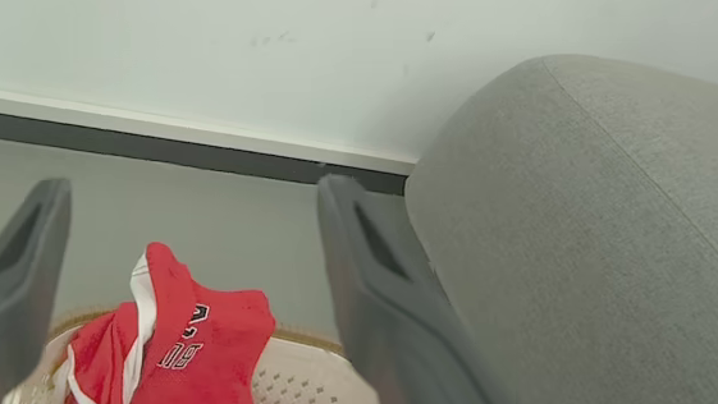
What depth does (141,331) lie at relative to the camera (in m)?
0.419

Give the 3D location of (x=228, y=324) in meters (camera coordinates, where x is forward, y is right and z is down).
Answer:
(0.466, -0.097, 0.094)

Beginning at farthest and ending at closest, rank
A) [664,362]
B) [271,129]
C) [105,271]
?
[271,129], [105,271], [664,362]

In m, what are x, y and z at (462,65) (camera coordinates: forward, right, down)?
(0.828, 0.126, -0.171)

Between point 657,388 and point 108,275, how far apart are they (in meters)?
0.482

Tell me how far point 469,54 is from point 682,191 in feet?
1.115

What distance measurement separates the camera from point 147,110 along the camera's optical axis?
2.348 feet

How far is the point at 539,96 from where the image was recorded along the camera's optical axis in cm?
64.5

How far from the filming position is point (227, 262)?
71.4 centimetres

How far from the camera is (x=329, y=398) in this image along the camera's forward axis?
53.2cm

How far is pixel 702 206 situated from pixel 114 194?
22.14 inches

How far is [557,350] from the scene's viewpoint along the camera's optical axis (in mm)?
561

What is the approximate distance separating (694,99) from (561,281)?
9.10 inches

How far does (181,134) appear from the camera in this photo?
2.435 ft

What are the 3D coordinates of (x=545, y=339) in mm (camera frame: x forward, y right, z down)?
(572, 150, 114)

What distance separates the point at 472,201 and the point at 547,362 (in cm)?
17.0

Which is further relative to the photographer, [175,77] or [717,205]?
[175,77]

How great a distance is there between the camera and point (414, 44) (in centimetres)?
78.0

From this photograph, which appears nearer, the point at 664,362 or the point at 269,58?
the point at 664,362

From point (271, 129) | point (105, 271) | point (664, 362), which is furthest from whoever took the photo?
point (271, 129)

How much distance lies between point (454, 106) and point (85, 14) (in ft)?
1.608

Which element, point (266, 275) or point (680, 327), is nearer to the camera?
point (680, 327)

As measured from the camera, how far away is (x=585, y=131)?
0.603 metres
